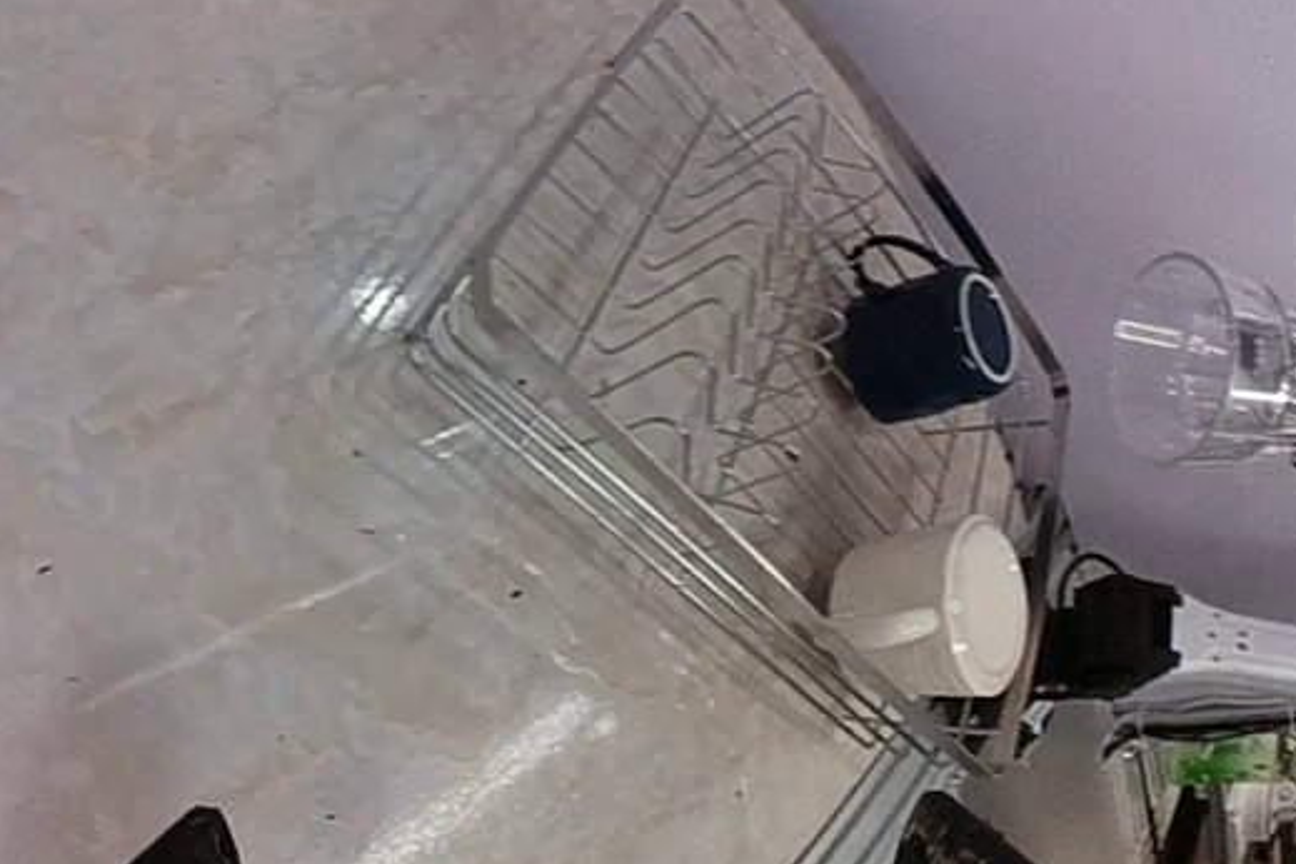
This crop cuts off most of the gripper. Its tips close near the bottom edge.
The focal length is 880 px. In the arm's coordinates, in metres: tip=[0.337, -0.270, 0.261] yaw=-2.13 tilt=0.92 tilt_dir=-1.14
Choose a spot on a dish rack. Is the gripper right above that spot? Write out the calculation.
Dish rack: at (640, 320)
Where the gripper would land: (163, 713)
Error right in the image ≈ 0.234 m
Error up in the image ≈ 0.199 m
Image right, in the arm's axes = (cos(yaw), sin(yaw)) = (cos(-2.13), sin(-2.13)) = (-0.531, -0.848)
Image up, in the arm's axes = (-sin(yaw), cos(yaw)) = (0.848, -0.531)
Move = error right × image right + error up × image up = 0.234 × (-0.531, -0.848) + 0.199 × (0.848, -0.531) = (0.044, -0.304) m
Target = tip + move = (0.337, -0.270) + (0.044, -0.304) = (0.381, -0.574) m
Distance to move = √(0.044² + (-0.304)²) = 0.307 m
Lined up (within 0.02 m)? 0.307 ≥ 0.02, so no
